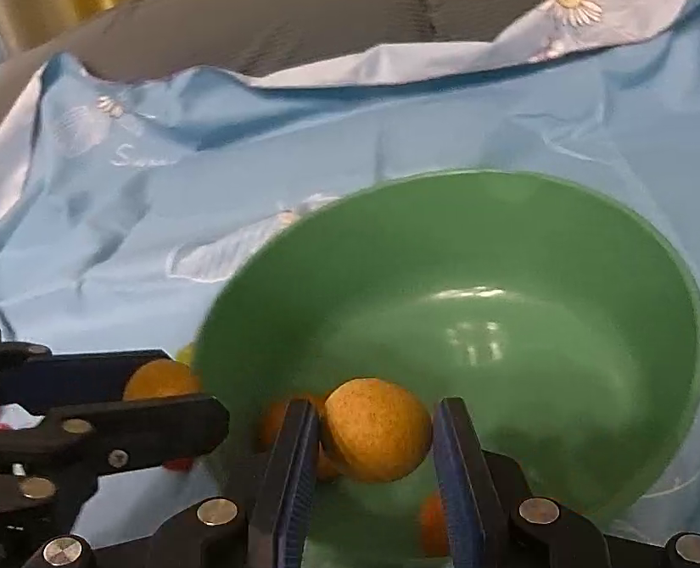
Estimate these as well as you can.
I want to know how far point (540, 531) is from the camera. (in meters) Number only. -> 0.071
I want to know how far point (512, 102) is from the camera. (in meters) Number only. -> 0.482
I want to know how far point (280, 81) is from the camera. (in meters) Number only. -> 0.562
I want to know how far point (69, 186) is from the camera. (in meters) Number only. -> 0.573
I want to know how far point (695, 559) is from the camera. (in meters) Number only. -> 0.058
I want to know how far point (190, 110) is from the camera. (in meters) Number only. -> 0.565
